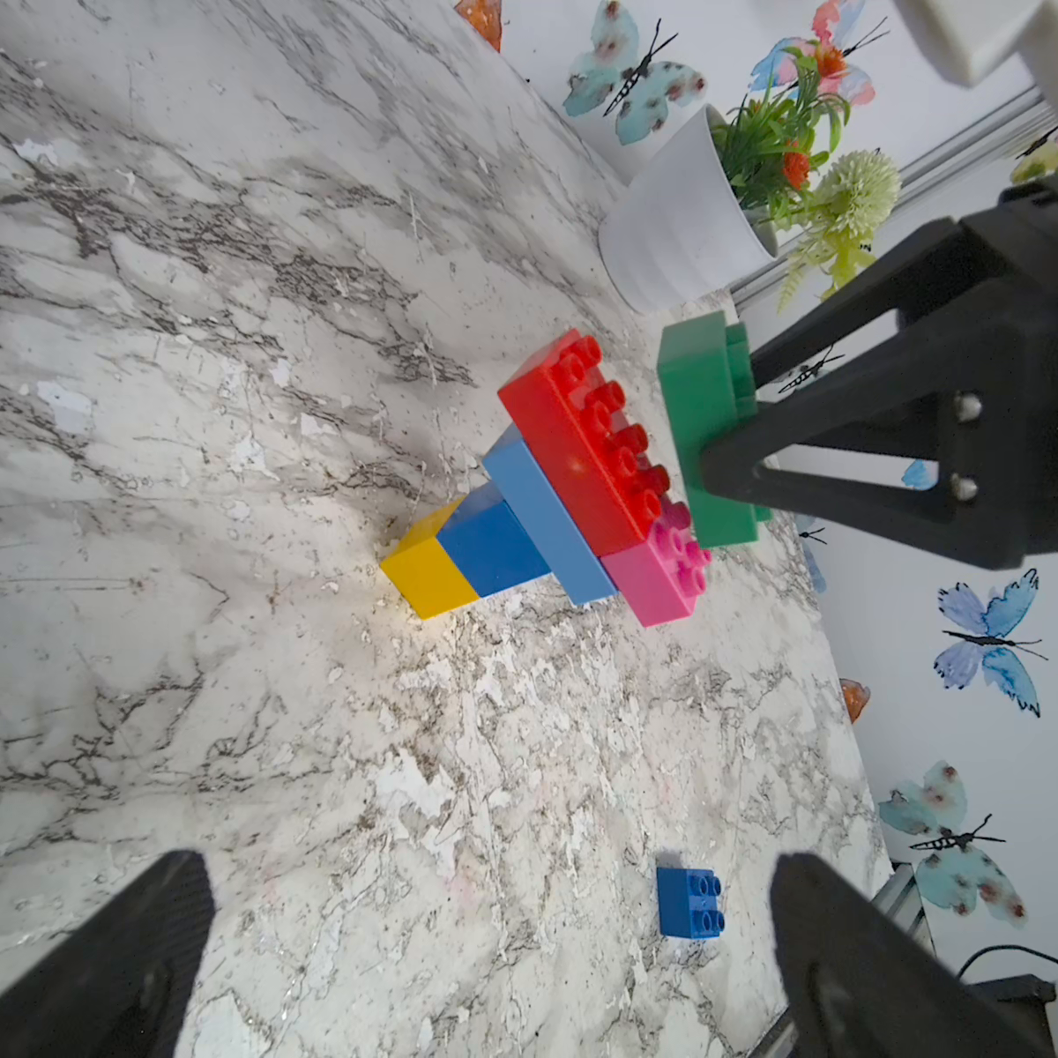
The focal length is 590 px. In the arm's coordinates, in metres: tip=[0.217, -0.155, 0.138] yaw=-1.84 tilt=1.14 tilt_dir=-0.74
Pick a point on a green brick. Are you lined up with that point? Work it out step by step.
Green brick: pixel (696, 430)
Going straight down, the gripper lands at: (178, 873)
Error right in the picture ≈ 0.062 m
Error up in the picture ≈ 0.103 m
Picture right, in the arm's axes = (cos(yaw), sin(yaw)) = (cos(-1.84), sin(-1.84)) = (-0.266, -0.964)
Picture up, in the arm's axes = (-sin(yaw), cos(yaw)) = (0.964, -0.266)
Move = error right × picture right + error up × picture up = 0.062 × (-0.266, -0.964) + 0.103 × (0.964, -0.266) = (0.083, -0.087) m
Target = tip + move = (0.217, -0.155) + (0.083, -0.087) = (0.300, -0.242) m
Distance to move = √(0.083² + (-0.087)²) = 0.120 m
Lined up (within 0.02 m)? 0.120 ≥ 0.02, so no
